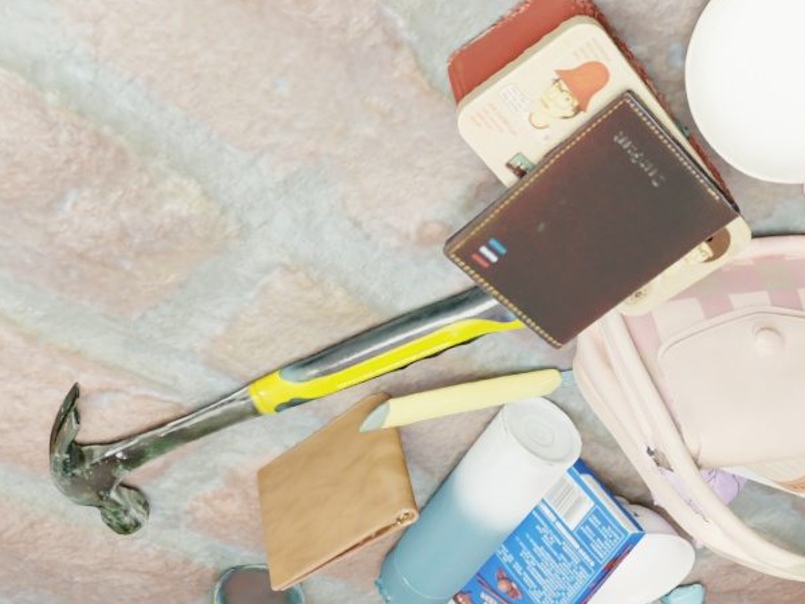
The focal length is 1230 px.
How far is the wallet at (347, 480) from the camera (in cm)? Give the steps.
Endpoints: (384, 394), (275, 588)
True span ~ 14.7 cm
Span in the image = sqrt((384 - 275)**2 + (588 - 394)**2) = 223 px
Depth = focal length * true span / span in the image = 1230 * 14.7 / 223 = 81.1 cm
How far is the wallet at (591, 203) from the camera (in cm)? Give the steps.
Endpoints: (502, 304), (685, 148)
True span ~ 12.2 cm
Span in the image = sqrt((685 - 502)**2 + (304 - 148)**2) = 240 px
Depth = focal length * true span / span in the image = 1230 * 12.2 / 240 = 62.5 cm
